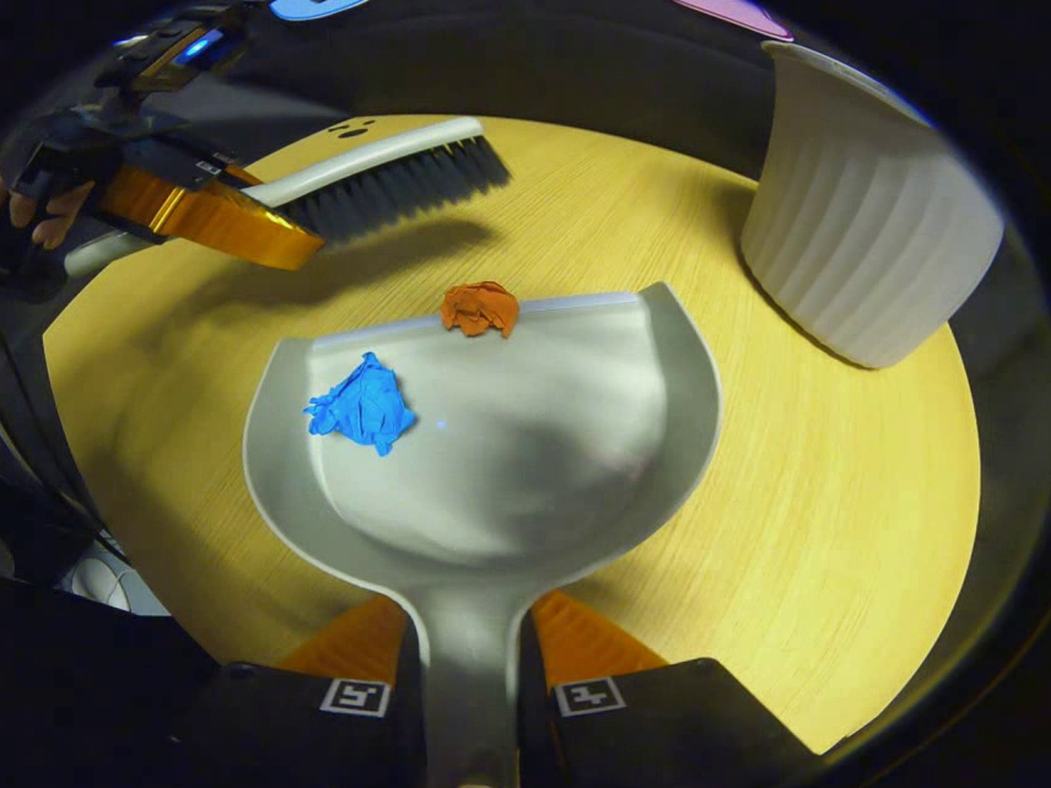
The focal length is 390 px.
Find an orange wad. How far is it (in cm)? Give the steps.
Position in the image: (479, 307)
Opposite edges: (440, 307), (518, 310)
Apparent size = √((518 − 440)² + (310 − 307)²) = 78 px
Physical size ≈ 3.7 cm
Distance = focal length × physical size ÷ apparent size = 390 × 3.7 ÷ 78 = 18.5 cm
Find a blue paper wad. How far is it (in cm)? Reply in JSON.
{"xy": [362, 405], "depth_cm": 17.2}
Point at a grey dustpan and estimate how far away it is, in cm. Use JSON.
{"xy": [516, 452], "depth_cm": 15.7}
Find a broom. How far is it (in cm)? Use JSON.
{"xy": [387, 182], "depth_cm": 18.0}
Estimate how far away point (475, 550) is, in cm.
13.9
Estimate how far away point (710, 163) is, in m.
0.318
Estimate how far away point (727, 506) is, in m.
0.164
